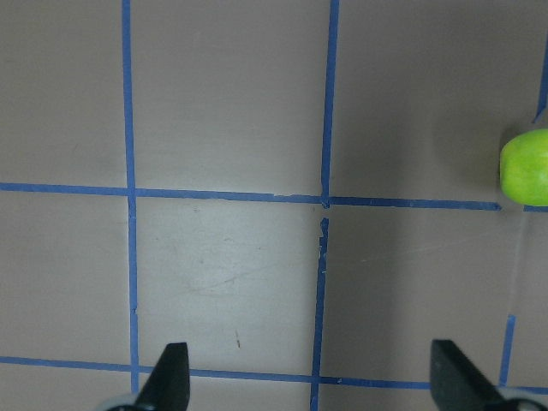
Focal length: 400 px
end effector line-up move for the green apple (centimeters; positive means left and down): -24.2, -7.9
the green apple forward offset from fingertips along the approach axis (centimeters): 26.1
